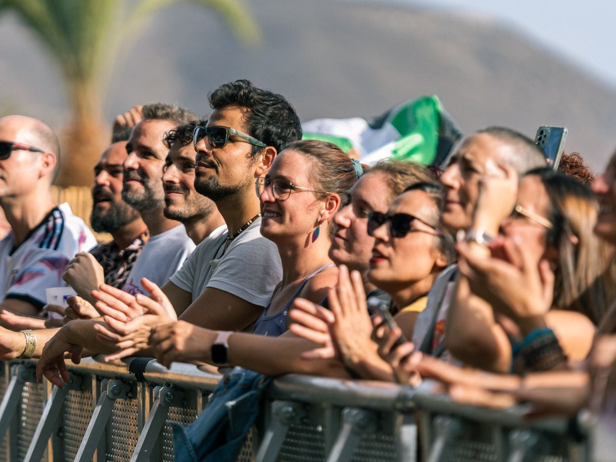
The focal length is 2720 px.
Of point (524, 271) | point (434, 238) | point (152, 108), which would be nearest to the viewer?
point (524, 271)

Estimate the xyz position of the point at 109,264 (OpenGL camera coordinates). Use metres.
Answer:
(-1.05, -0.18, -14.37)

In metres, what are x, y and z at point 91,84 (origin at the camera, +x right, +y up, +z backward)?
(-3.90, 2.65, -49.04)

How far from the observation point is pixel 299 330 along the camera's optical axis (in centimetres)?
828

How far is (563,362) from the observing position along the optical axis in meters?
7.06

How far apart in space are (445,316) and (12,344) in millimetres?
4084

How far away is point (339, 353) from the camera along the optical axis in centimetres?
838

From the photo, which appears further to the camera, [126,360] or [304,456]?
[126,360]

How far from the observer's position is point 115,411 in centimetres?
1105

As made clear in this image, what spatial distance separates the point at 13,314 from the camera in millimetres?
13082

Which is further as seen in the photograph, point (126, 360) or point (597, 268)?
point (126, 360)

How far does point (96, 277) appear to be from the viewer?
12084mm

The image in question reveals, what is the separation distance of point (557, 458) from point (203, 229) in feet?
20.7

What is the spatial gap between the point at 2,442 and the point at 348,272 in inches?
131

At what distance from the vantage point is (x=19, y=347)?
12.1 m

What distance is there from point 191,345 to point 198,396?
455 mm

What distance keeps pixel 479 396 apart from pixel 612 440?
776 millimetres

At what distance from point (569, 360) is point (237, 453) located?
2041mm

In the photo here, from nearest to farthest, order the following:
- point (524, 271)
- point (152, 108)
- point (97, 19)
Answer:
point (524, 271)
point (152, 108)
point (97, 19)

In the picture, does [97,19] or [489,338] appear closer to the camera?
[489,338]

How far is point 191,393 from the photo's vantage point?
9964mm

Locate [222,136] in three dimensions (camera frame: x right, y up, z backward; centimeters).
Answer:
(-37, 41, -1187)

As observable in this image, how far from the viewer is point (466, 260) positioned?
282 inches
